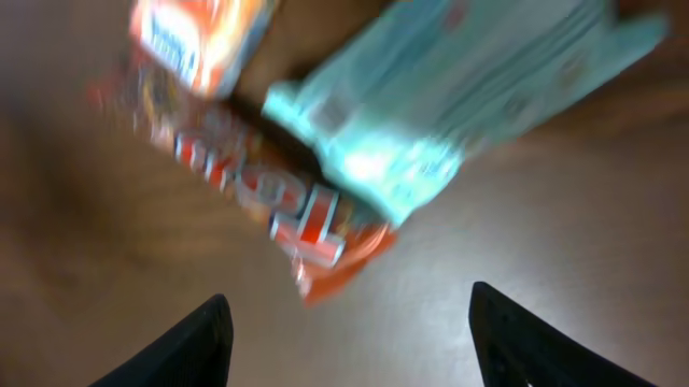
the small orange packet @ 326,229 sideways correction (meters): 0.007 to the left
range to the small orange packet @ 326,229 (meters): 0.152
